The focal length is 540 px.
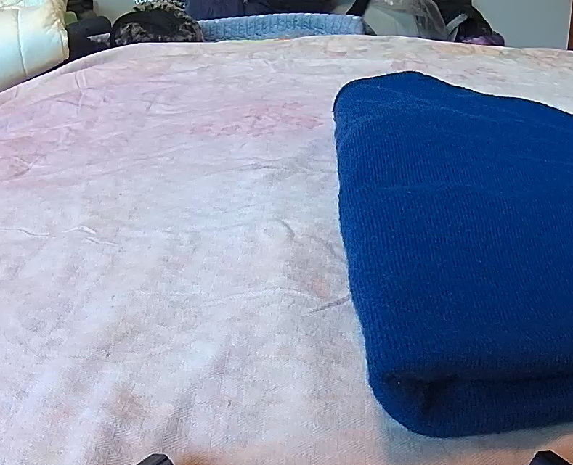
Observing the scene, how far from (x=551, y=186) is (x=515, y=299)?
7.4 cm

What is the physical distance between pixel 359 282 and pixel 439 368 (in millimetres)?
46

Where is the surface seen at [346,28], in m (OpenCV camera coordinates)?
(0.098, -0.377, 0.949)

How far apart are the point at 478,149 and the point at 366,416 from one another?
0.15 metres

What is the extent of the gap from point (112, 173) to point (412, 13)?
174.0cm

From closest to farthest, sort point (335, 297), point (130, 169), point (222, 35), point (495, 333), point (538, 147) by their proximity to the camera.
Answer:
point (495, 333) < point (335, 297) < point (538, 147) < point (130, 169) < point (222, 35)

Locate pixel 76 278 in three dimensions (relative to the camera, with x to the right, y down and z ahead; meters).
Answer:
(-0.094, 0.018, 0.232)

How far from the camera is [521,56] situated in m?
0.66

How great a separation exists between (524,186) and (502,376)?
99mm

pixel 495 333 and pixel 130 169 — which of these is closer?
pixel 495 333

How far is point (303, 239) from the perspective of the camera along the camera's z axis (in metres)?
0.24

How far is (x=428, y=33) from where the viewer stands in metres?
1.87

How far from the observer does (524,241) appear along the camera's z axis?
0.18m

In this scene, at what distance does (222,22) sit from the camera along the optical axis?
1.01 metres

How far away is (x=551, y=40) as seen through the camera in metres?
2.12

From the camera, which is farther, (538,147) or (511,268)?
(538,147)

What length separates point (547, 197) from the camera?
19.8cm

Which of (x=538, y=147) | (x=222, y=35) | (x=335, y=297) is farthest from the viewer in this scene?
(x=222, y=35)

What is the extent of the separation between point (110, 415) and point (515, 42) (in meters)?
2.43

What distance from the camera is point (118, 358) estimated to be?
0.18 metres

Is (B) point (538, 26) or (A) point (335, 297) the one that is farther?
(B) point (538, 26)

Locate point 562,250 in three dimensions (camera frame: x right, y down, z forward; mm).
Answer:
(96, 4, 174)

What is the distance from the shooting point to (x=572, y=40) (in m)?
2.09
